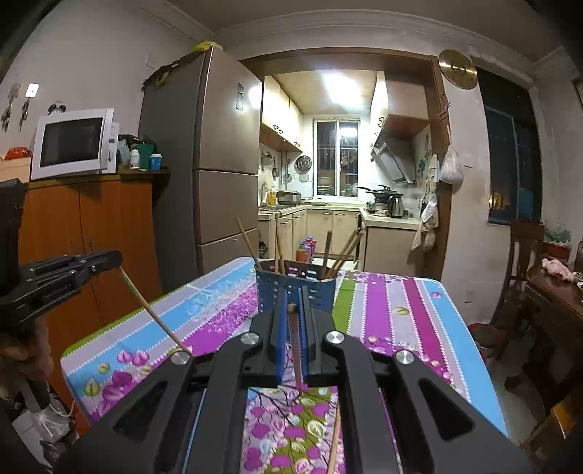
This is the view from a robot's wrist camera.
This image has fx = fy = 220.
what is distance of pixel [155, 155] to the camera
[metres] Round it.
Around 0.87 metres

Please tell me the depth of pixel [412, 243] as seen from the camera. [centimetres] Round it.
Around 153 centimetres

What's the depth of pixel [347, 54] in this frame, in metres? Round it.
Around 1.20 metres

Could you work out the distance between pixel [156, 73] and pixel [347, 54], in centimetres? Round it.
Around 134 centimetres

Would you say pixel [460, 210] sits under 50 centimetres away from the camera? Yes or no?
No

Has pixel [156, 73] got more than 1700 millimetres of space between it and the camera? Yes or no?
No

